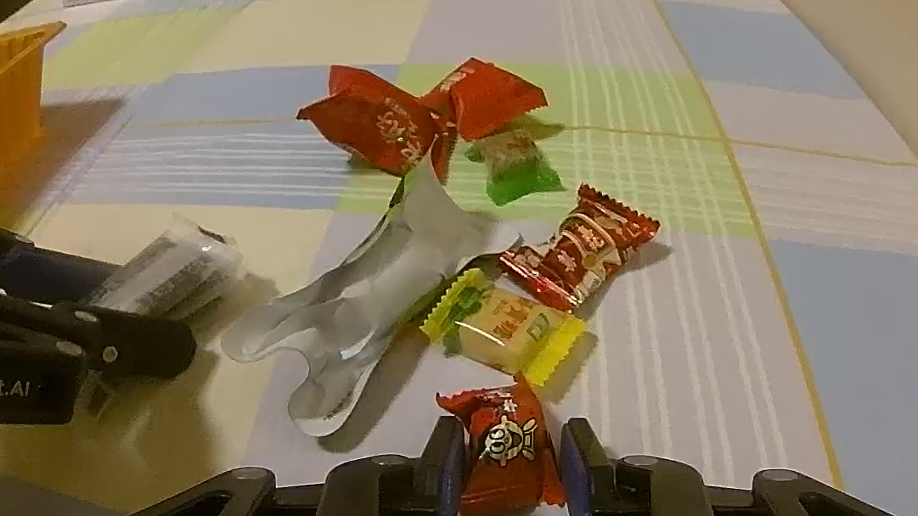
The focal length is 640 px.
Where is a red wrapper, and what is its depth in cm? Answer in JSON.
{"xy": [513, 469], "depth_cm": 14.4}
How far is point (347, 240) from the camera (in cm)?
24.5
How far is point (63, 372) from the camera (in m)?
0.119
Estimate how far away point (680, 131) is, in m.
0.307
